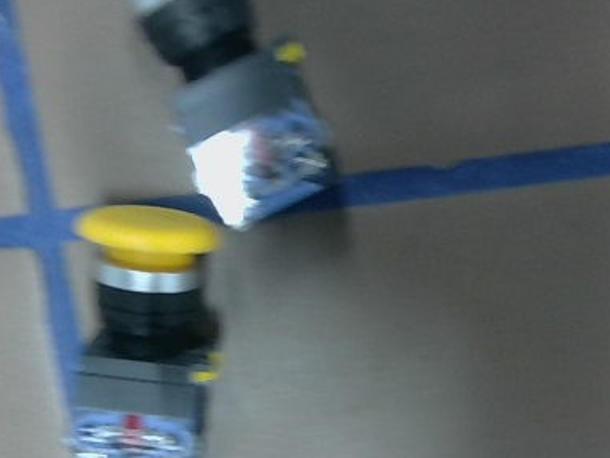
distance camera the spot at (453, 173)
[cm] I'd estimate 21.7 cm.
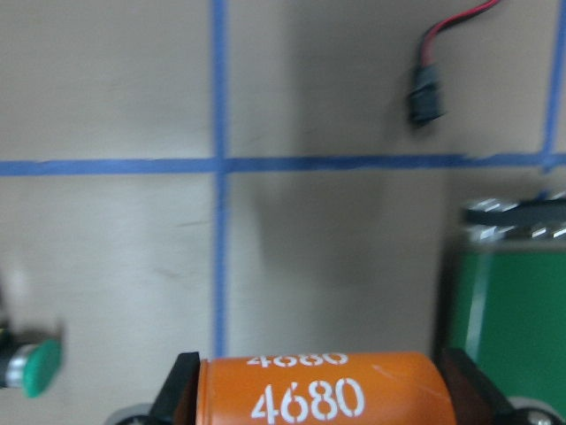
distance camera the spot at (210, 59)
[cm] I'd estimate 27.1 cm.
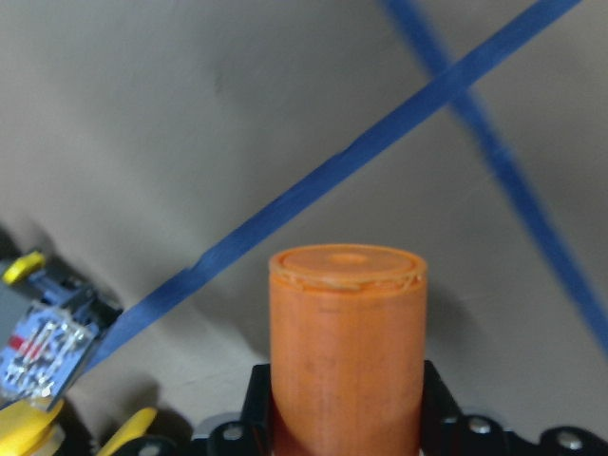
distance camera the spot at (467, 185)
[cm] I'd estimate 17.5 cm.
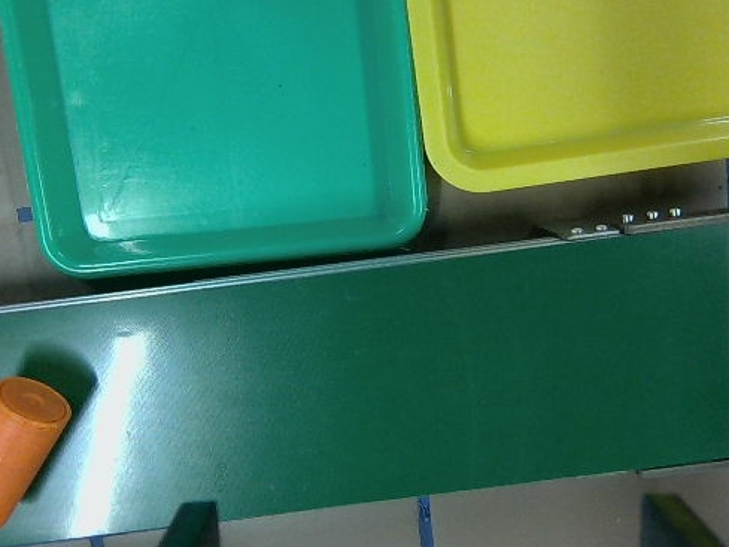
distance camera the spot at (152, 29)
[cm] I'd estimate 44.7 cm.
